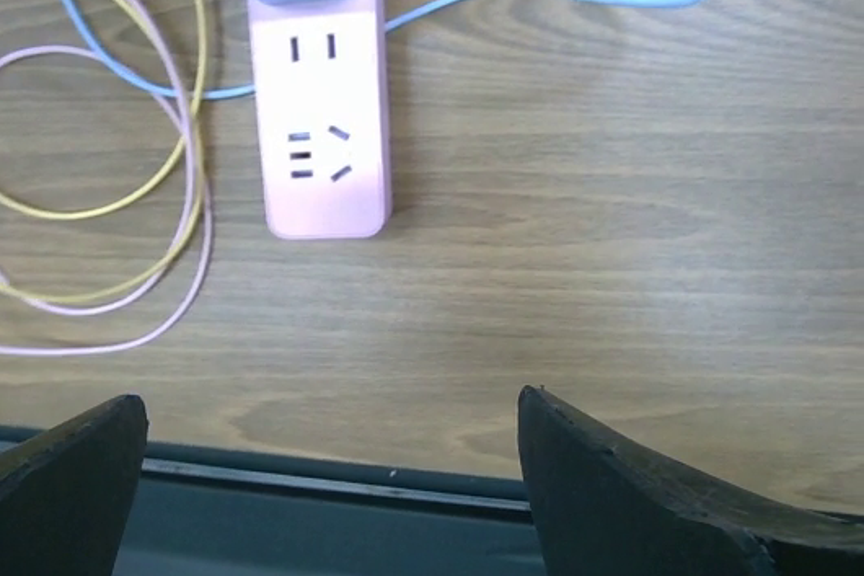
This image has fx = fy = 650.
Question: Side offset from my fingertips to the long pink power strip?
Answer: Measured sideways from the fingers, the position of the long pink power strip is 0.5 centimetres left.

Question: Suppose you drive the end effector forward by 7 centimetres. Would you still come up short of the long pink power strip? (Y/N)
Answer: Y

